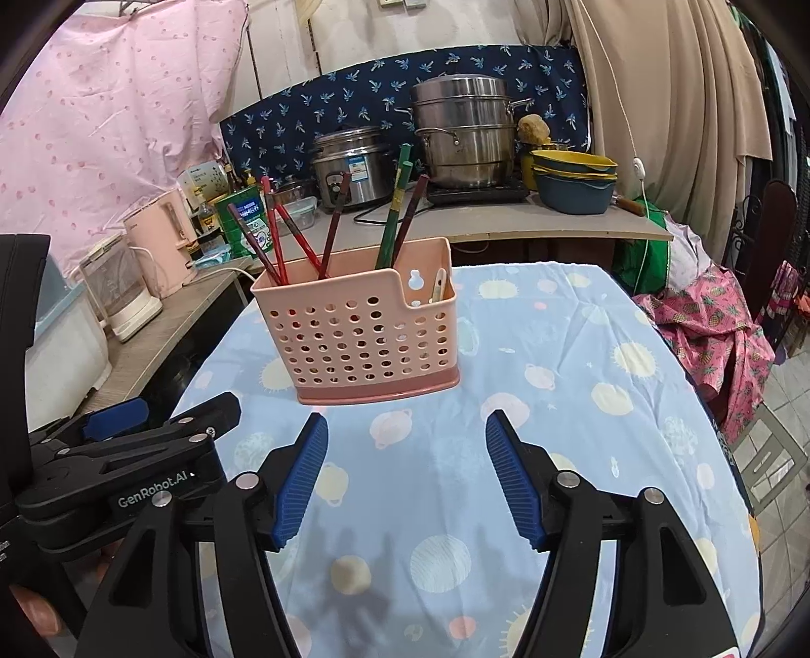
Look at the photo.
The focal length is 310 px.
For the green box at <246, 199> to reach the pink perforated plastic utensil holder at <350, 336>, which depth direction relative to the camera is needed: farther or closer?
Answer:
closer
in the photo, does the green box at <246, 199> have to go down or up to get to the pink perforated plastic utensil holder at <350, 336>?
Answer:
down
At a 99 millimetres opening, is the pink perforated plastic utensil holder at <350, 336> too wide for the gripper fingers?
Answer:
yes
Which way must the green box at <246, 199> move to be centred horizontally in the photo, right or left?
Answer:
right
